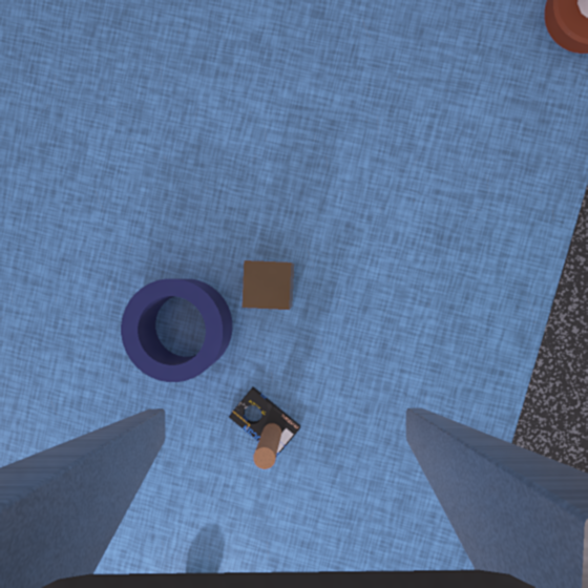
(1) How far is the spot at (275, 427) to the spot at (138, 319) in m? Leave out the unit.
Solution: 0.197
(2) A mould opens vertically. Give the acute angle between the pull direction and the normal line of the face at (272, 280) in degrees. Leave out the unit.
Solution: 0
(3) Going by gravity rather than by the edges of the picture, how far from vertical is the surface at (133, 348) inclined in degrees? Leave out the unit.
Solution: 90
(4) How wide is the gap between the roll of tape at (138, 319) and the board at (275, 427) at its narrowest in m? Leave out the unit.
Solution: 0.052
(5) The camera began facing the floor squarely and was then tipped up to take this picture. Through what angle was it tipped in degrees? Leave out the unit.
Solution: 4
